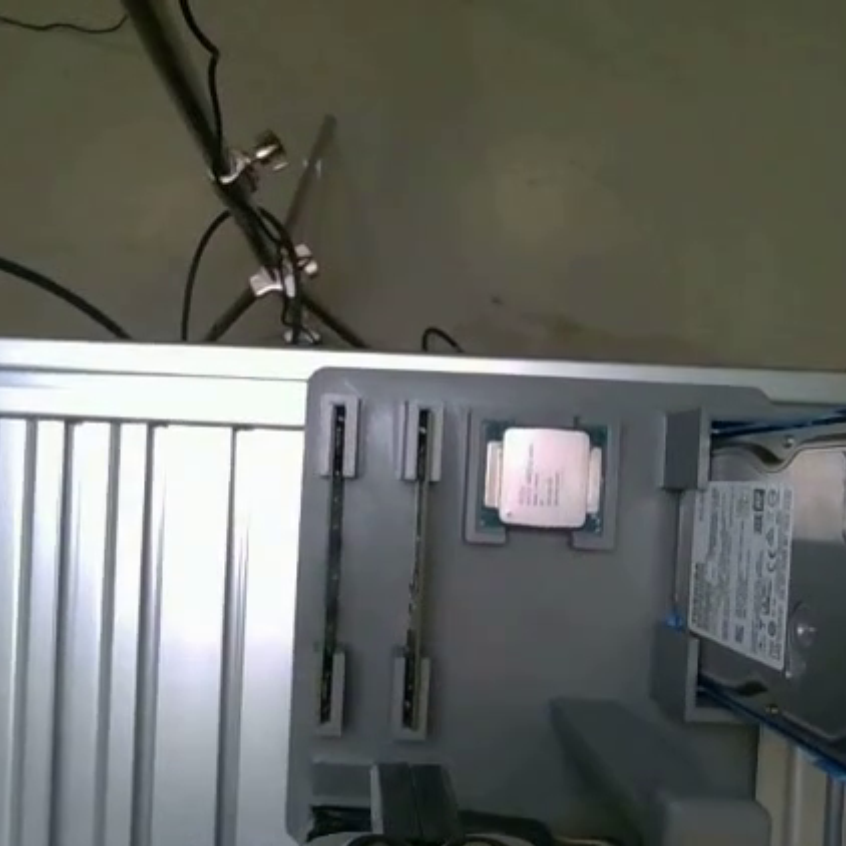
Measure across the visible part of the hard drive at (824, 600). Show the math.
Real size ≈ 10.5 cm
Edge pixels: (805, 425), (842, 766)
Apparent size = √((842 - 805)² + (766 - 425)²) = 343 px
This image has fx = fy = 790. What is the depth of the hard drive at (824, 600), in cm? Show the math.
Depth = focal length · real size / apparent size = 790 · 10.5 / 343 = 24.2 cm
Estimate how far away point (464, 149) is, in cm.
121.9
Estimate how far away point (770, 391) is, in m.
0.36
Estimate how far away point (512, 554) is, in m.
0.35
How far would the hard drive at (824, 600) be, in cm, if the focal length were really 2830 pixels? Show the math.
Depth = focal length · real size / apparent size = 2830 · 10.5 / 343 = 86.6 cm
